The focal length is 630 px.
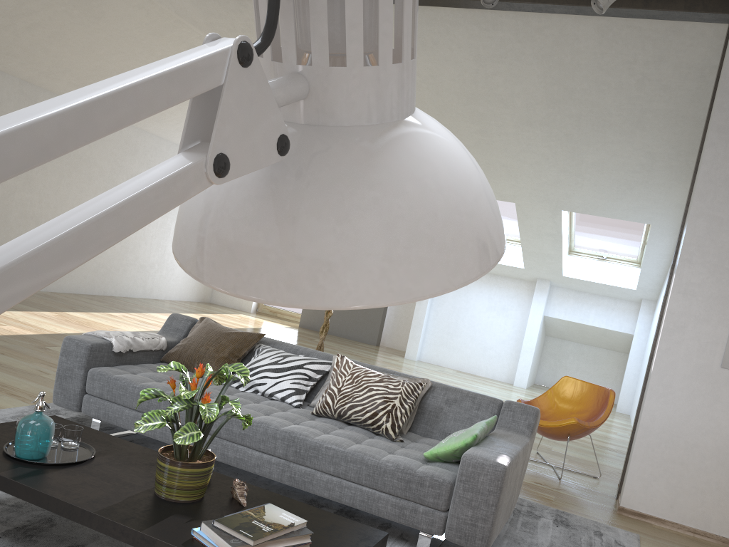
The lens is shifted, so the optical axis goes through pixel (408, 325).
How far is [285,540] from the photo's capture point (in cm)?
190

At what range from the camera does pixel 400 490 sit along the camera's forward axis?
2.83 m

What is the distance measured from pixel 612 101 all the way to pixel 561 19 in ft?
3.31

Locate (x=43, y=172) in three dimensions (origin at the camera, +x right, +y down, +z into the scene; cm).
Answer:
(-509, -215, 881)

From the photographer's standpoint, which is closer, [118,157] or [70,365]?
[70,365]

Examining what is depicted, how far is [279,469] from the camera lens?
3.04 metres

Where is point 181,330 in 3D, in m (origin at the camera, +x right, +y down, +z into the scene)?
(-1.50, 0.03, 4.16)

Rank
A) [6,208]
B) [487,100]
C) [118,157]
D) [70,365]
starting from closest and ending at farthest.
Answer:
[70,365]
[487,100]
[6,208]
[118,157]

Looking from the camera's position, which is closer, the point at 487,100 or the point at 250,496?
the point at 250,496

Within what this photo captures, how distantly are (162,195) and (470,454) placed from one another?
2.66 meters

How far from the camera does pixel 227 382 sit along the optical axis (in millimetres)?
2247

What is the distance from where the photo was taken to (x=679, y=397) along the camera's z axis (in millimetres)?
4124

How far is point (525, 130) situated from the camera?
259 inches

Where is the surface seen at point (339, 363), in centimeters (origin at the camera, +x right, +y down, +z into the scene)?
(-38, 21, 354)

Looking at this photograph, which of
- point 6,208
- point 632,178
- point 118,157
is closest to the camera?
point 632,178

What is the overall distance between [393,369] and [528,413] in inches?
216

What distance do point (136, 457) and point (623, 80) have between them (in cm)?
499

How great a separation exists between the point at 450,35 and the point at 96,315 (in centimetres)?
550

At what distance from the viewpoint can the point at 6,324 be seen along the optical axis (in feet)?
20.4

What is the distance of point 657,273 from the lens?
8.46m

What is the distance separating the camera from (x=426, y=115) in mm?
286

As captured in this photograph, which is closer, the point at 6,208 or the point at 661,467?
the point at 661,467

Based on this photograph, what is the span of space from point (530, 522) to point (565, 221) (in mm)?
5472
